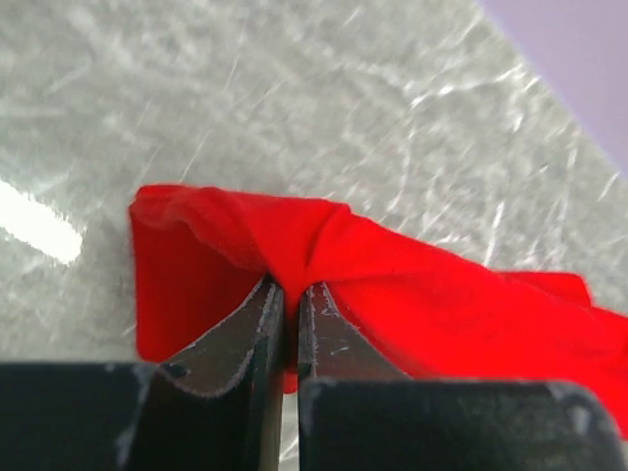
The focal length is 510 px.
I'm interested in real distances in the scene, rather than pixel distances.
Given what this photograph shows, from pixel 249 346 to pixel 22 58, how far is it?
292 mm

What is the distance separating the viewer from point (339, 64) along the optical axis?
41.8cm

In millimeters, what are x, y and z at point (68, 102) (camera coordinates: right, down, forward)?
(-151, -82, 307)

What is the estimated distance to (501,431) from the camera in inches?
1.24

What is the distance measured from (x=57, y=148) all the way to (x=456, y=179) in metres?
0.338

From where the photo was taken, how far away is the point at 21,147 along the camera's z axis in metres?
0.291

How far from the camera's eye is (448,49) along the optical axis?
1.608ft

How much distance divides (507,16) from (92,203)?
1.496 ft

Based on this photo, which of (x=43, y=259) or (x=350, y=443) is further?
(x=43, y=259)

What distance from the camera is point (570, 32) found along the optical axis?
507 millimetres

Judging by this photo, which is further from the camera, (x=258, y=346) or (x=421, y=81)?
(x=421, y=81)

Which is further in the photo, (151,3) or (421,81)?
(421,81)

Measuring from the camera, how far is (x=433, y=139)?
1.529 feet

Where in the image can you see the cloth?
(421, 295)

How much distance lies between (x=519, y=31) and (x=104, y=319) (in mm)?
496

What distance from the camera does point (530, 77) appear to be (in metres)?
0.555

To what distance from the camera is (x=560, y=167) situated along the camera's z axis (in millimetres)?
567

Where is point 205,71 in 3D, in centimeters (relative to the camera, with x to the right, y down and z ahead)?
(-7.7, -11.7, 35.5)
